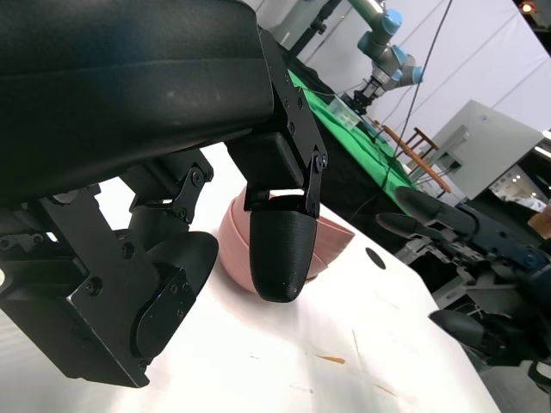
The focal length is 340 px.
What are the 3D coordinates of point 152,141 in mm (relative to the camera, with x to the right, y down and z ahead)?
(-23, -12, 62)

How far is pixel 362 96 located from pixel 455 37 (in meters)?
1.002

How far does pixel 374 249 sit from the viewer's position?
2.434 feet

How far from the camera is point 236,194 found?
1.638ft

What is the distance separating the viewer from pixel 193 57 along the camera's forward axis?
6.6cm

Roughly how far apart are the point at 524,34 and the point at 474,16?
32.6cm

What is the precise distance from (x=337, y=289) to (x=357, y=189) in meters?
0.645

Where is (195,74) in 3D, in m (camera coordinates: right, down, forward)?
(-0.017, -0.026, 0.066)

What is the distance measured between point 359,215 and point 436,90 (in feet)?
4.524

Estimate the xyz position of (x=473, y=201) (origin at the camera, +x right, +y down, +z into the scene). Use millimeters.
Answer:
(900, -22, 1577)

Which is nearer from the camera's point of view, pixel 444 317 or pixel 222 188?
pixel 444 317

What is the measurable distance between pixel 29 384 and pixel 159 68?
0.199 m

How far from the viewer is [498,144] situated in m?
1.449

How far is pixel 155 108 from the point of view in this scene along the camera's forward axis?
5.9cm

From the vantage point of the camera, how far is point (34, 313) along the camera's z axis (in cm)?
7.7

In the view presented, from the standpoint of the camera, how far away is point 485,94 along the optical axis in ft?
6.838

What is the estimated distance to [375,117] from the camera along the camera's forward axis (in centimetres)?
198.6

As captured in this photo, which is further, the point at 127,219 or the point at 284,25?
the point at 284,25

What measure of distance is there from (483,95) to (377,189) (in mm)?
1507

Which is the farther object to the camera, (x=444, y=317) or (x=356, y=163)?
(x=356, y=163)

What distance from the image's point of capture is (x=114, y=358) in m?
0.082

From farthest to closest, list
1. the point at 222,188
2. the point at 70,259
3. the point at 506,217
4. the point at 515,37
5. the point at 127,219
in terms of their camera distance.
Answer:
the point at 515,37, the point at 506,217, the point at 222,188, the point at 127,219, the point at 70,259

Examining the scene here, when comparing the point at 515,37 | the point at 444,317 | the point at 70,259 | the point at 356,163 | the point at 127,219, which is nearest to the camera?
the point at 70,259
